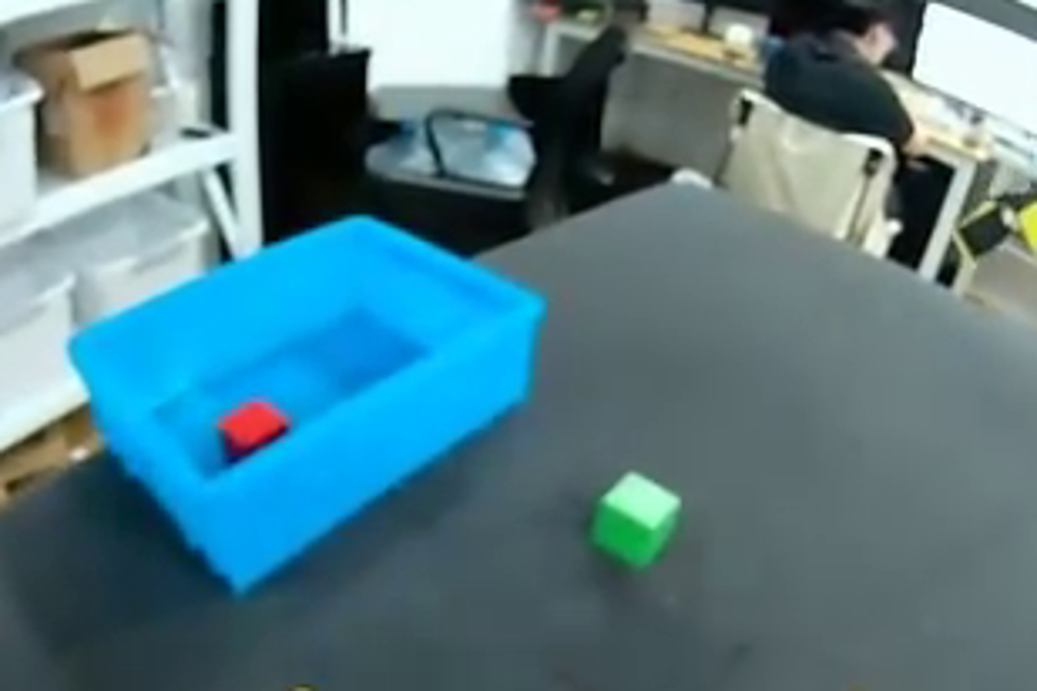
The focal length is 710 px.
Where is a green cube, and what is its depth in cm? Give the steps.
Location: (632, 528)
Edges: (613, 556), (656, 484)
Apparent size = √((656 - 613)² + (556 - 484)²) = 84 px
True size ≈ 4.2 cm
Depth = focal length × true size / apparent size = 710 × 4.2 / 84 = 35.5 cm
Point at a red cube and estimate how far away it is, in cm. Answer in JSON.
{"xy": [253, 427], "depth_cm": 34.2}
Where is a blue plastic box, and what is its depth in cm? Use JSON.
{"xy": [387, 343], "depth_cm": 46.7}
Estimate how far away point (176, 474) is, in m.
0.259
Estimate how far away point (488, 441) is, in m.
0.412
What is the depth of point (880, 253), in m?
1.956
